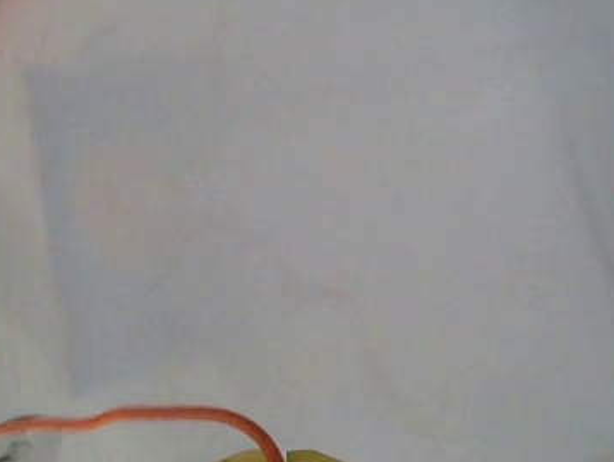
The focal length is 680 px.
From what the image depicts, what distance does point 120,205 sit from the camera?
0.924 ft

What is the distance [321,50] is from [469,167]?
5.3 centimetres

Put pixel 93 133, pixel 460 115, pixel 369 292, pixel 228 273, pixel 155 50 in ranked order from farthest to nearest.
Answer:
pixel 93 133 → pixel 155 50 → pixel 228 273 → pixel 369 292 → pixel 460 115

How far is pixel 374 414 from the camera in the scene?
169 mm

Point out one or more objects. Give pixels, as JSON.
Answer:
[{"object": "orange strand", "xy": [162, 414]}]

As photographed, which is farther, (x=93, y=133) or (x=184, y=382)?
(x=93, y=133)

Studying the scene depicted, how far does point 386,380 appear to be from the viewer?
0.537 ft

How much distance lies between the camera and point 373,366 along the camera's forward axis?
6.58 inches

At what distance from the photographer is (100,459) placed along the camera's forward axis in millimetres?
351

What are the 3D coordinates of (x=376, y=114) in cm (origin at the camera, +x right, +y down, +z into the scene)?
(1.6, -2.7, 15.5)

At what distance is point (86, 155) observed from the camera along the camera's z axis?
308mm

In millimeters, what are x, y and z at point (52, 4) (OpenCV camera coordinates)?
(-122, -108, 317)

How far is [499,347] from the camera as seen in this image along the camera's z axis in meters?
0.136

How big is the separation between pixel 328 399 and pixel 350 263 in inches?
1.59

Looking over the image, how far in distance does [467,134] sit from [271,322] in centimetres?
9.1

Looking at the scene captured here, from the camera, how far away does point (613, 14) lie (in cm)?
11.0

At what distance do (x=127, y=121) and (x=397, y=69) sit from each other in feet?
0.486
